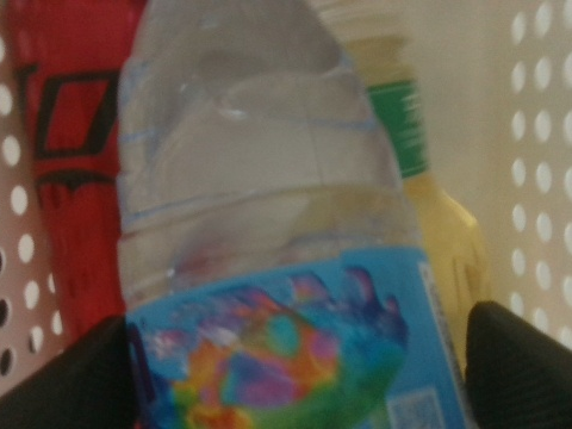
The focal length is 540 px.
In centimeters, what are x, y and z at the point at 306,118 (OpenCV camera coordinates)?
(0.5, -2.3, 12.9)

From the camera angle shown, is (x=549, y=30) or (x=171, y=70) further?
(x=549, y=30)

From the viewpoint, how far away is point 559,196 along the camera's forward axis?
0.16m

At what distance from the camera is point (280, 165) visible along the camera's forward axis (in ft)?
0.39

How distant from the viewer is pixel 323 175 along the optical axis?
0.393 ft

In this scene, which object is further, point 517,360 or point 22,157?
point 22,157

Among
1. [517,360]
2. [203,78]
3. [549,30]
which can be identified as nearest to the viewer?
[517,360]

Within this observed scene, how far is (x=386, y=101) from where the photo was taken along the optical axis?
179 mm

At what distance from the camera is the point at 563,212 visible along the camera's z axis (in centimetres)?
16.2

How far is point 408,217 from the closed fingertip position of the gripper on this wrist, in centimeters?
4.5

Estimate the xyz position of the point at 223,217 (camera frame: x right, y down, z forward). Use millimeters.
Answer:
(-13, 1, 111)

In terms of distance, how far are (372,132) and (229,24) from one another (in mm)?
48

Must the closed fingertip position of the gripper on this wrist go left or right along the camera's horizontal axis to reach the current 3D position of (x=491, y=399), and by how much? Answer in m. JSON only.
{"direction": "right", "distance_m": 0.037}

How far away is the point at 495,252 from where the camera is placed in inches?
7.97

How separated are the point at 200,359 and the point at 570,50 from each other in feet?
0.43

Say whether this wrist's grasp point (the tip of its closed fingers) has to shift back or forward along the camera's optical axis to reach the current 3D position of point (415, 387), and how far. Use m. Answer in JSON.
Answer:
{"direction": "back", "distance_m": 0.019}

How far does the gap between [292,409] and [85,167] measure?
12.4 centimetres

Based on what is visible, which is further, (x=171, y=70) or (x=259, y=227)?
(x=171, y=70)

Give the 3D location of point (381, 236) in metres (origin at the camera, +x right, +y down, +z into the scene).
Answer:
(0.020, 0.005, 0.113)

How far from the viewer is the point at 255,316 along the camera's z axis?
3.94 inches

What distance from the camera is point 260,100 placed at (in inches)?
5.13

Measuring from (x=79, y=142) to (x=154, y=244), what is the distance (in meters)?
0.09

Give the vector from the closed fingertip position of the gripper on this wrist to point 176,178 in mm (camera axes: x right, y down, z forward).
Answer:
(-29, -39, 1)

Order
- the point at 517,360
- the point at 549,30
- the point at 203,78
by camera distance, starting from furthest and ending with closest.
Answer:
the point at 549,30 > the point at 203,78 > the point at 517,360

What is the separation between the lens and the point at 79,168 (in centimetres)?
18.6

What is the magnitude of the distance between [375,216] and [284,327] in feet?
0.11
